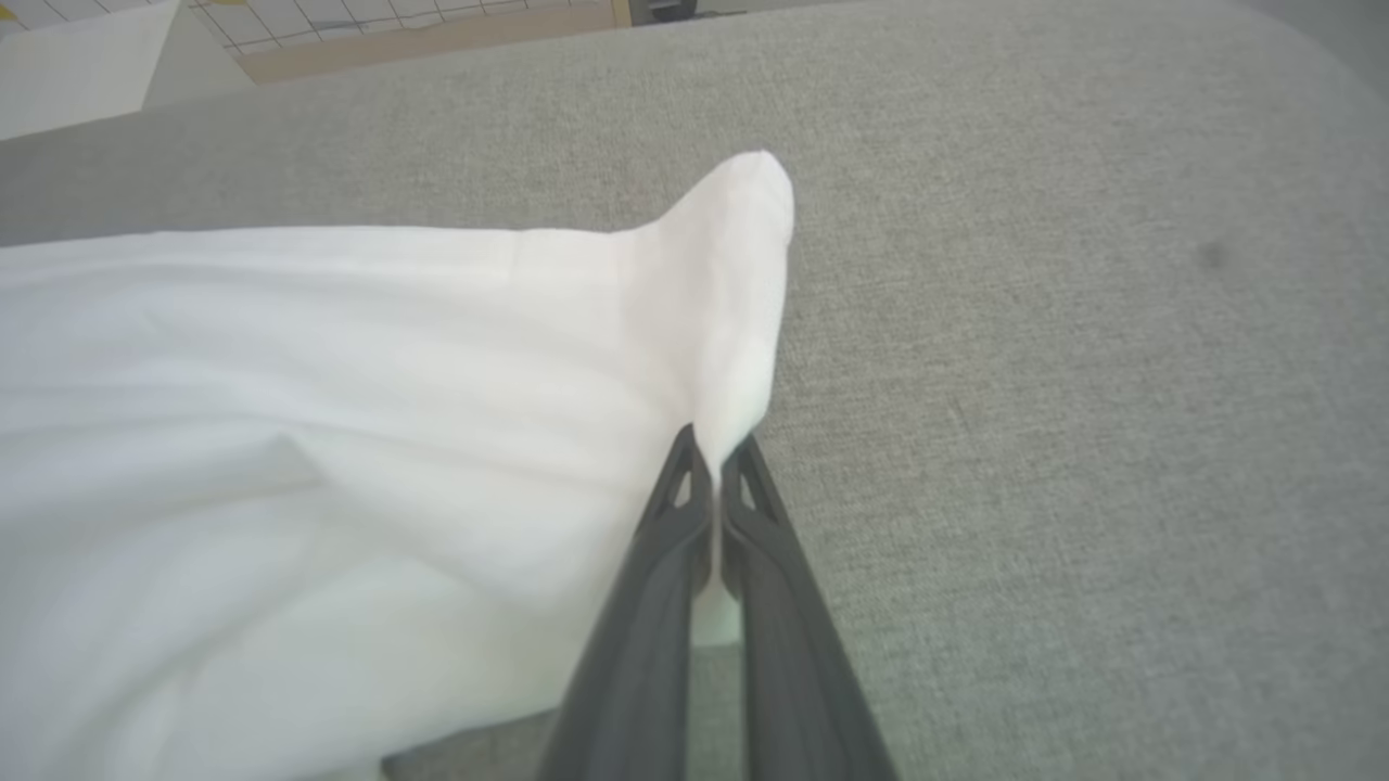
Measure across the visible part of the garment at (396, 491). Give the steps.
Physical span ≈ 13.5 cm
Opposite edges: (363, 228), (428, 738)
Span in pixels = √((428 - 363)² + (738 - 228)²) = 514 px
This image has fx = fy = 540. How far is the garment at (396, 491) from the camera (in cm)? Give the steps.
Depth = focal length · physical span / span in pixels = 540 · 13.5 / 514 = 14.2 cm
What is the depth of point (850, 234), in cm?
15.2
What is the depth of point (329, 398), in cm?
13.6
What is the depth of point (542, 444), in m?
0.130
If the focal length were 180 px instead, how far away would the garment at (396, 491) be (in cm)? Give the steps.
Depth = focal length · physical span / span in pixels = 180 · 13.5 / 514 = 4.7 cm
